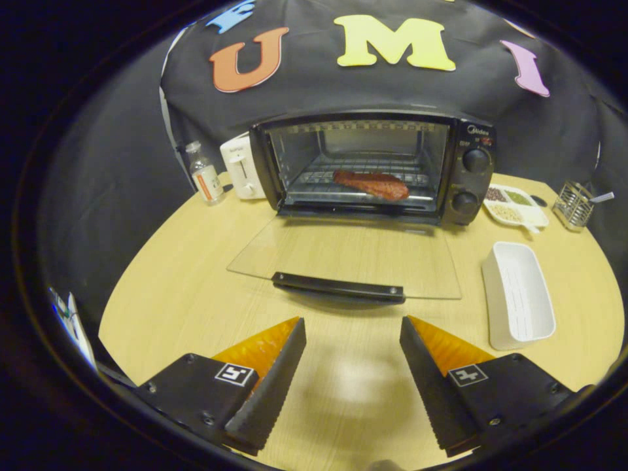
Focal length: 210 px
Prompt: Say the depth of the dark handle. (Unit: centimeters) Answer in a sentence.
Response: I'd say 19.4 cm.

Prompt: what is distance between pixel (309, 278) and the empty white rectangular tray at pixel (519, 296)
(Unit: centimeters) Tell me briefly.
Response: Roughly 25.9 cm.

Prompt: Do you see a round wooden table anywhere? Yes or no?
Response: yes

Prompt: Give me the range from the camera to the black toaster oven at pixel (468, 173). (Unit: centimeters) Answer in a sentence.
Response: That's 20.9 cm.

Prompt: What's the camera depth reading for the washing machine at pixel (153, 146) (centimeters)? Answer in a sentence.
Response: I'd need a view that shows the washing machine, and this one doesn't.

